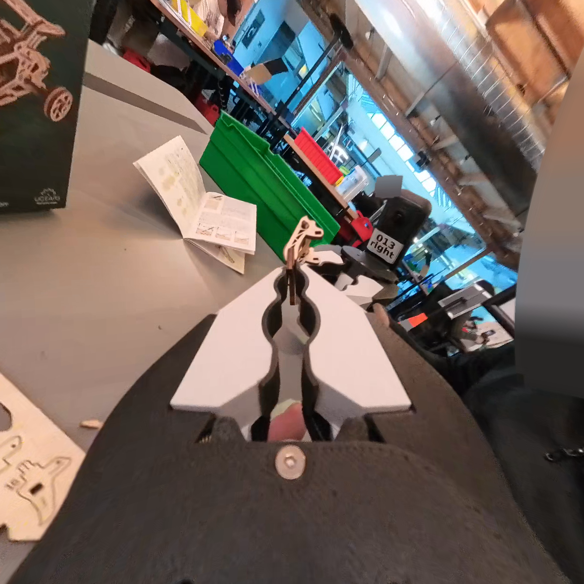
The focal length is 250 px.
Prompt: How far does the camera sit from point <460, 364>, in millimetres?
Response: Roughly 395 mm.

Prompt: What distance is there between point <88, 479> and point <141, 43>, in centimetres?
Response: That's roughly 324.1 cm.

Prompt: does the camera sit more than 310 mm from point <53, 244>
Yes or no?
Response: no

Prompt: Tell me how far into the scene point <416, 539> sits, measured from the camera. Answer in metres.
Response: About 0.040 m from the camera.

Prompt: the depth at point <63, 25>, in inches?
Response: It's 5.3 in away.

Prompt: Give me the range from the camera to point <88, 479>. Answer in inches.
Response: Estimated at 2.0 in.

